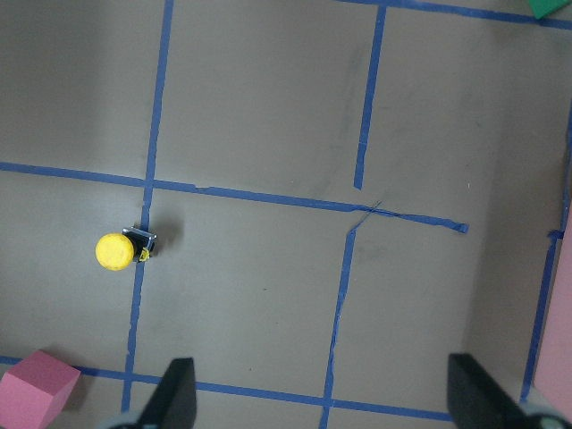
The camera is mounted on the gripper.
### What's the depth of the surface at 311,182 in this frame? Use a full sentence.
The distance between the lens and the surface at 311,182 is 48.4cm.

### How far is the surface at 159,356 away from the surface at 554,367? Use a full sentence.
A string stretched from the surface at 159,356 to the surface at 554,367 would measure 45.2cm.

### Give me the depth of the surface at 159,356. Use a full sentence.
From the viewpoint of this photo, the surface at 159,356 is 49.9cm away.

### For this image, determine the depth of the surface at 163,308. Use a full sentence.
The surface at 163,308 is at a depth of 49.5cm.

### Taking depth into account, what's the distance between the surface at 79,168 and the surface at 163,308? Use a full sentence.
A straight line from the surface at 79,168 to the surface at 163,308 would be 19.3cm long.

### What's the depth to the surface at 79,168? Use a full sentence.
The distance from the camera to the surface at 79,168 is 48.7cm.

